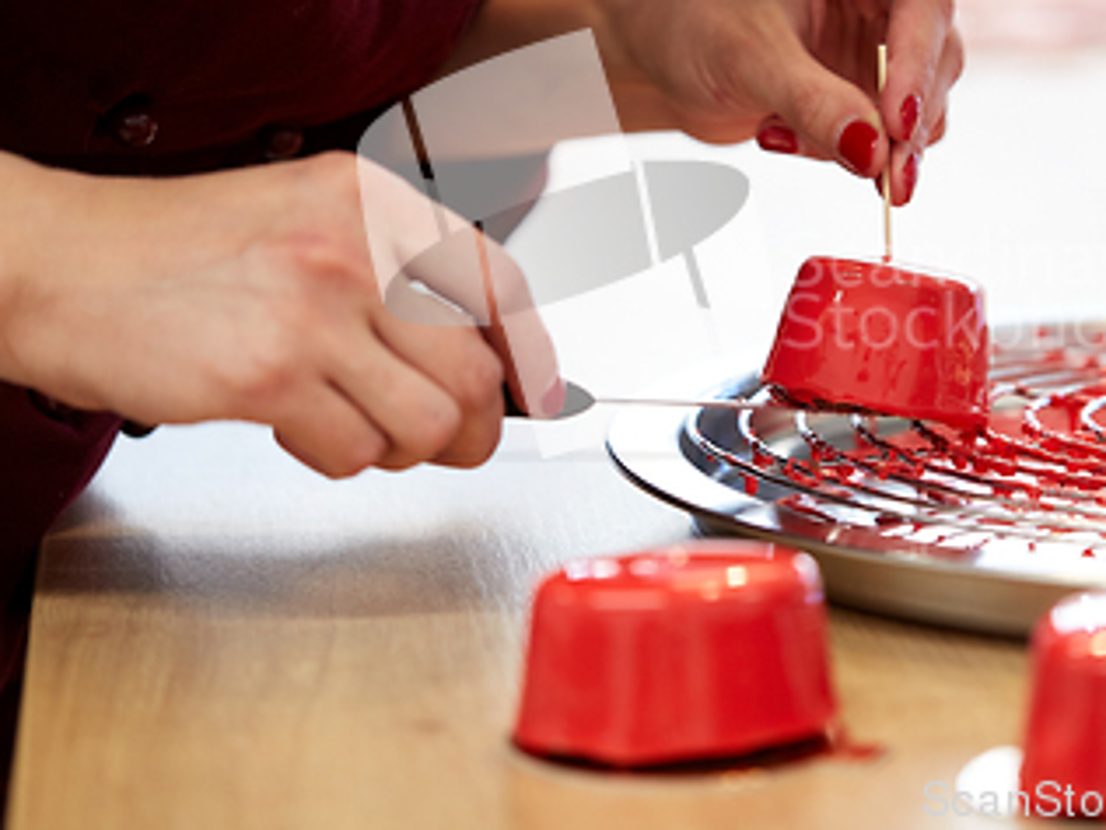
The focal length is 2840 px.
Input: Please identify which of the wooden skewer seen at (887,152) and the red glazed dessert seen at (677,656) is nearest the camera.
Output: the red glazed dessert
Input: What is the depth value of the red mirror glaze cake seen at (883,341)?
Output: approximately 83.5 cm
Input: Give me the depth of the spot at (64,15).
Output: approximately 91.5 cm
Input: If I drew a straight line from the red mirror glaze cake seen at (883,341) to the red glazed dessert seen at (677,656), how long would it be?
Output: approximately 20.2 cm
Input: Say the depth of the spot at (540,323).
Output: approximately 79.8 cm
